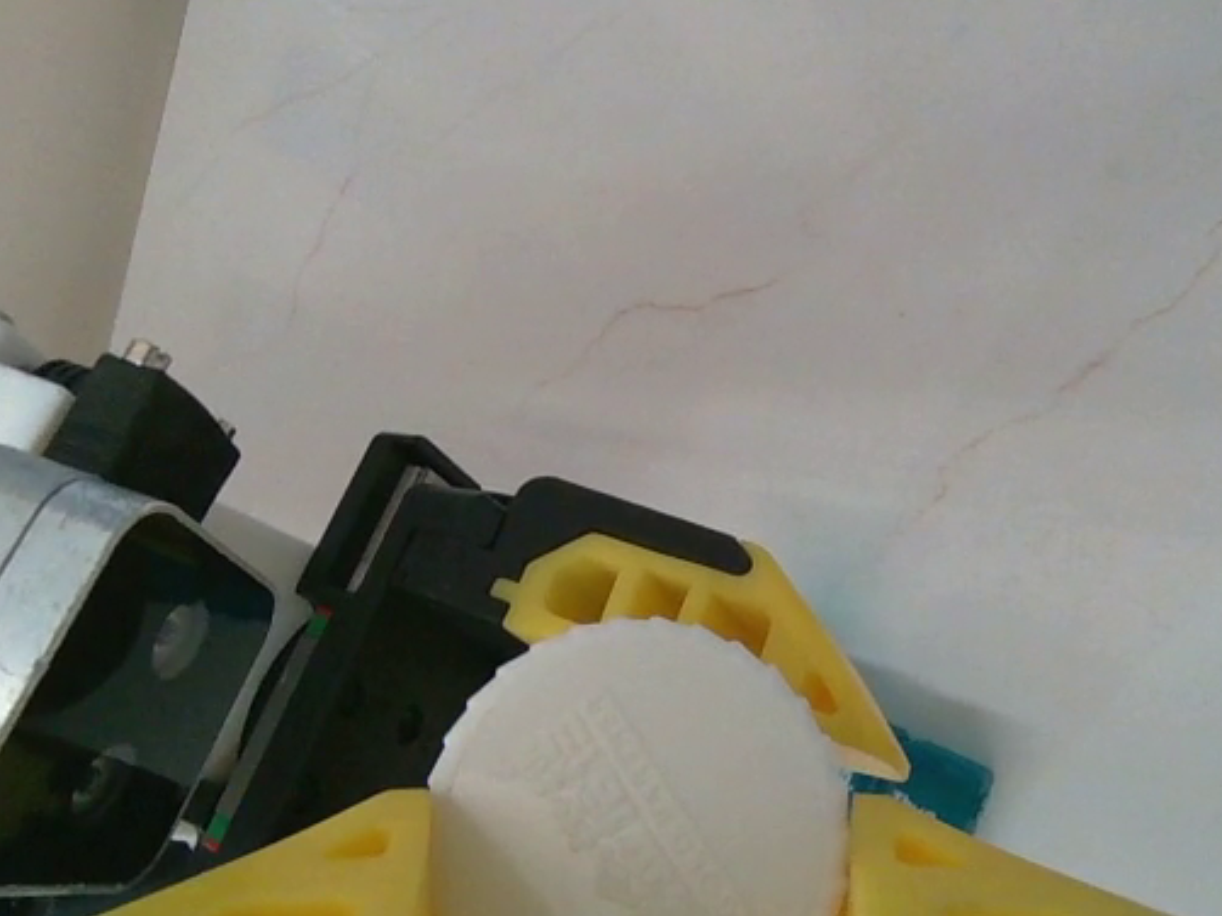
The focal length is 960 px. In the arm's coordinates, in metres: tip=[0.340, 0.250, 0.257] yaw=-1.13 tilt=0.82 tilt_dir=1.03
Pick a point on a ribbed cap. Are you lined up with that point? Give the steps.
Ribbed cap: pixel (637, 863)
Spot straight below the gripper: (644, 853)
Error right in the image ≈ 0.004 m
Error up in the image ≈ 0.001 m
Image right, in the arm's axes = (cos(yaw), sin(yaw)) = (cos(-1.13), sin(-1.13)) = (0.427, -0.904)
Image up, in the arm's axes = (-sin(yaw), cos(yaw)) = (0.904, 0.427)
Move = error right · image right + error up · image up = 0.004 · (0.427, -0.904) + 0.001 · (0.904, 0.427) = (0.003, -0.003) m
New position = tip + move = (0.340, 0.250) + (0.003, -0.003) = (0.343, 0.247) m
Length of the move = √(0.003² + (-0.003)²) = 0.004 m
Lined up (within 0.02 m)? 0.004 < 0.02, so yes
